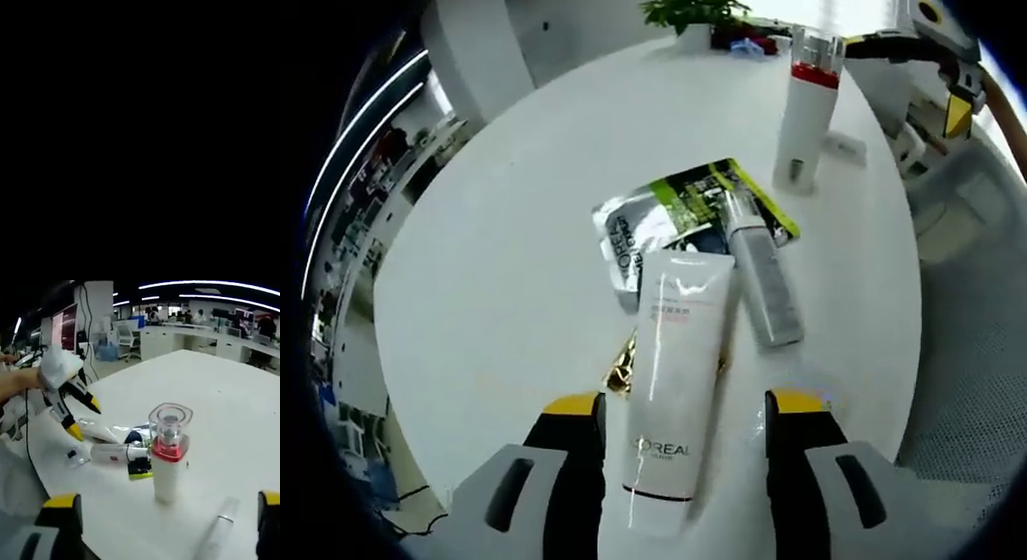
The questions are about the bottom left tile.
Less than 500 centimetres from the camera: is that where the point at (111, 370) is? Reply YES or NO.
YES.
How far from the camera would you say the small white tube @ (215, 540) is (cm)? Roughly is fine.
14 centimetres.
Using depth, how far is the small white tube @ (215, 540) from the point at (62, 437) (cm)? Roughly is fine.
41 centimetres.
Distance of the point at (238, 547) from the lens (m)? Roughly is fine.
0.14 metres.
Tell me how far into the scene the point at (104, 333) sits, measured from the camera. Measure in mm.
3544 millimetres.
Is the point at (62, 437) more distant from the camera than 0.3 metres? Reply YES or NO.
YES.
